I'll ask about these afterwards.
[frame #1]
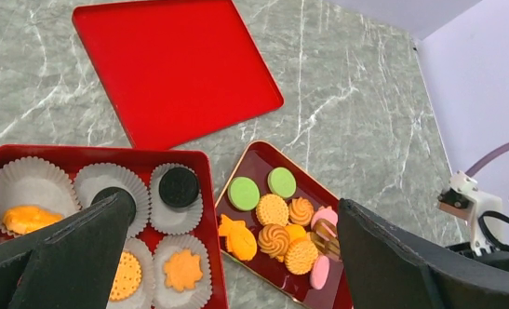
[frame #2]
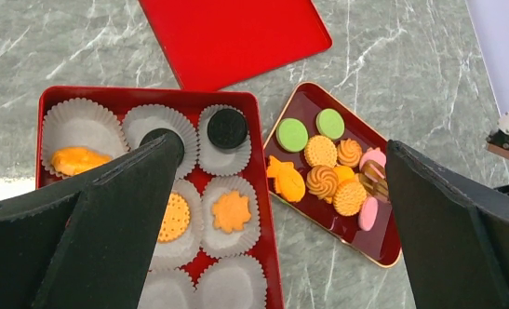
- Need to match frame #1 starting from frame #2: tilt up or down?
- up
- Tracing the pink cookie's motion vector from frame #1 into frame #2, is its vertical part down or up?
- up
